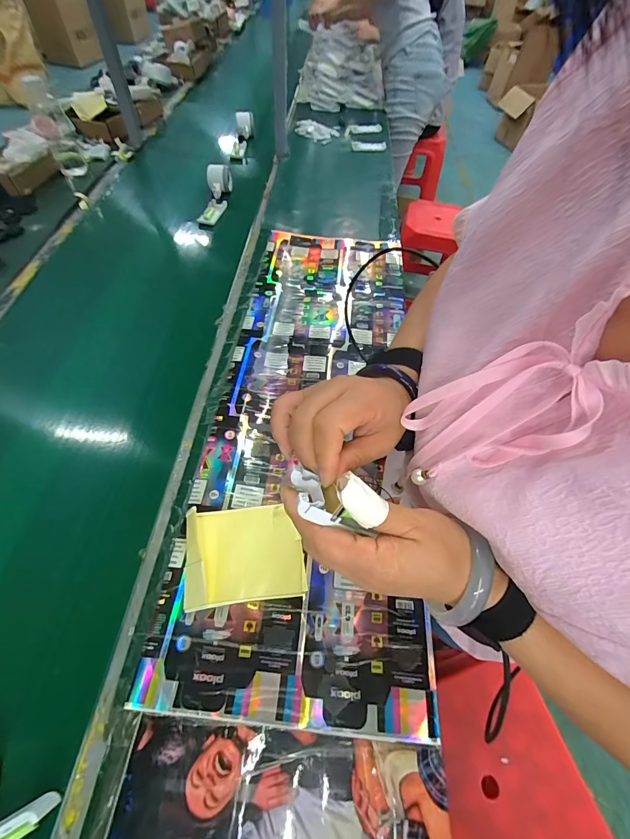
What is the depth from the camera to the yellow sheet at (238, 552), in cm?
43.2
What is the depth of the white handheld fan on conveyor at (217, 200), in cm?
87.8
